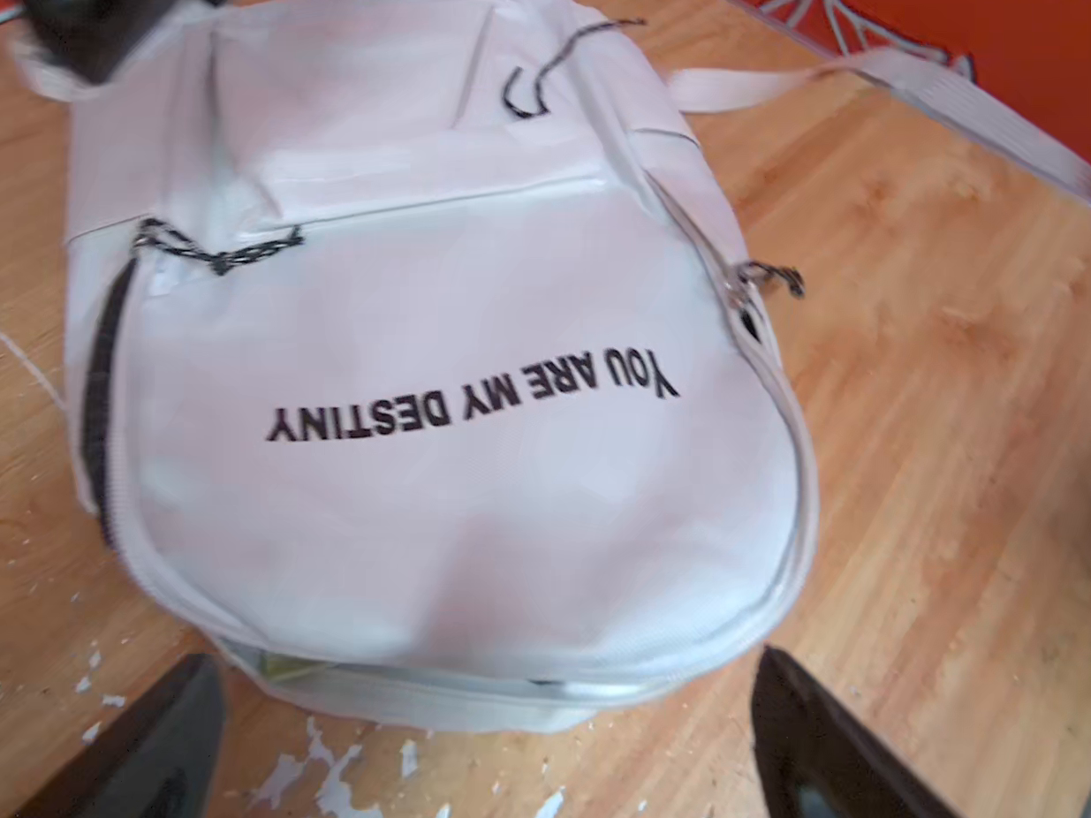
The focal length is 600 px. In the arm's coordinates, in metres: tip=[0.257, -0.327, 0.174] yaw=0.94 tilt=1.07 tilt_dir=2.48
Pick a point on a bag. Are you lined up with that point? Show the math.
Bag: at (440, 435)
Spot straight below the gripper: (453, 744)
Error right in the picture ≈ -0.008 m
Error up in the picture ≈ 0.089 m
Picture right, in the arm's axes = (cos(yaw), sin(yaw)) = (cos(0.94), sin(0.94)) = (0.590, 0.808)
Picture up, in the arm's axes = (-sin(yaw), cos(yaw)) = (-0.808, 0.590)
Move = error right · picture right + error up · picture up = -0.008 · (0.590, 0.808) + 0.089 · (-0.808, 0.590) = (-0.077, 0.046) m
New position = tip + move = (0.257, -0.327) + (-0.077, 0.046) = (0.180, -0.281) m
Distance to move = √((-0.077)² + 0.046²) = 0.090 m
Lined up (within 0.02 m)? 0.090 ≥ 0.02, so no
